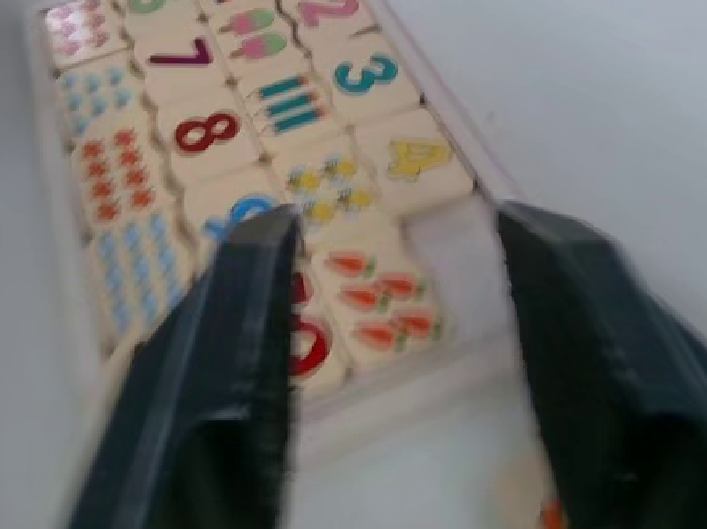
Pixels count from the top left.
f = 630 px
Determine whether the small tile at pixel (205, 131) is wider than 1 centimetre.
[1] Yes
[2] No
1
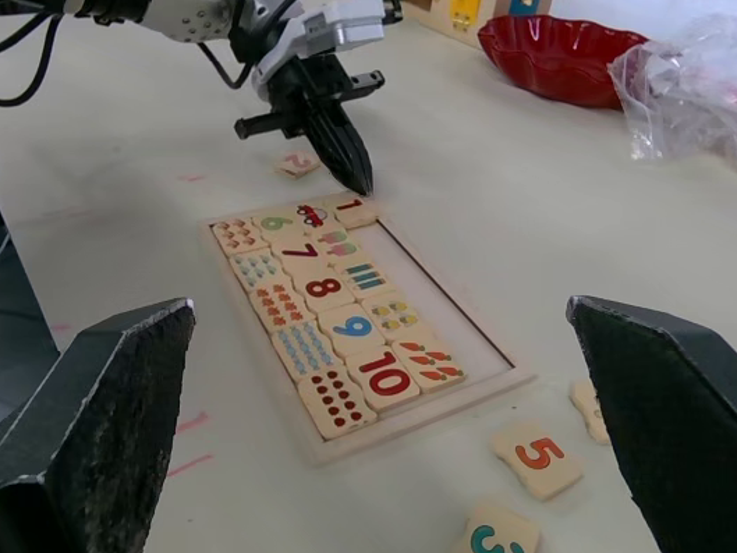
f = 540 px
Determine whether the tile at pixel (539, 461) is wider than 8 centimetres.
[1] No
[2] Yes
1
